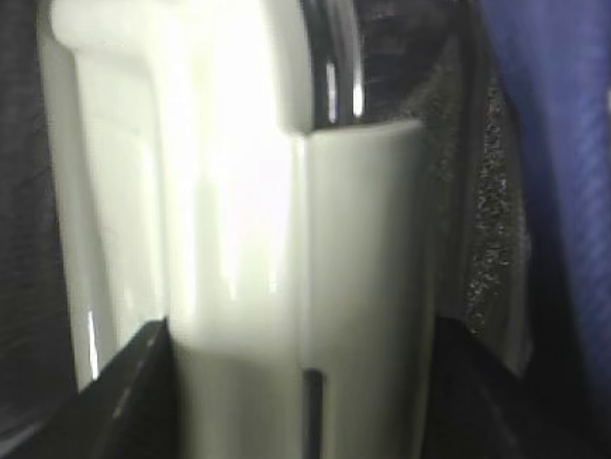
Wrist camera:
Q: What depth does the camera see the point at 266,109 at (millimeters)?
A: 86
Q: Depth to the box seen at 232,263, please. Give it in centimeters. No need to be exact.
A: 9
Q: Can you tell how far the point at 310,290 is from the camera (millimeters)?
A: 90
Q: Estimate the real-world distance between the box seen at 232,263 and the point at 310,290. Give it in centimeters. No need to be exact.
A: 1
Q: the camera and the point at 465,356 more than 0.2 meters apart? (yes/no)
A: No.
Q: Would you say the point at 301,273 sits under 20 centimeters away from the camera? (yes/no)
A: Yes.
